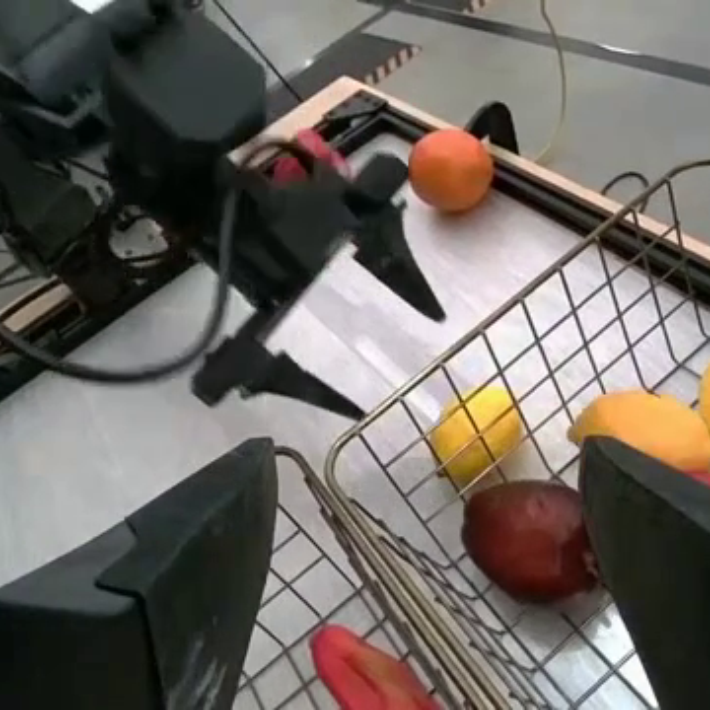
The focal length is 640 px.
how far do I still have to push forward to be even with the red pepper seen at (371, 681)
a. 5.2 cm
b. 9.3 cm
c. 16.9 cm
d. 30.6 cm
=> c
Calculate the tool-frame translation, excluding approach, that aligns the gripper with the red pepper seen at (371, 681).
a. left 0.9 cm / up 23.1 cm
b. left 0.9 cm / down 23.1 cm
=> b
